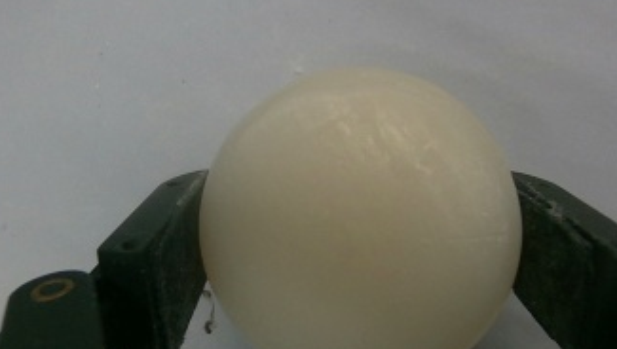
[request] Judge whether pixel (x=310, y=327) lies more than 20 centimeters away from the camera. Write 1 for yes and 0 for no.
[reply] 0
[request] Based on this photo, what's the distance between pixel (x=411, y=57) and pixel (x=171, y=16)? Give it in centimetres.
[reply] My estimate is 7.0 centimeters.
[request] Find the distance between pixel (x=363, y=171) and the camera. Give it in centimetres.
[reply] Pixel (x=363, y=171) sits about 6.8 centimeters away.
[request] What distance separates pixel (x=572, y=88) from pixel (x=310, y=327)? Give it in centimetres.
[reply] Straight line: 9.2 centimeters.
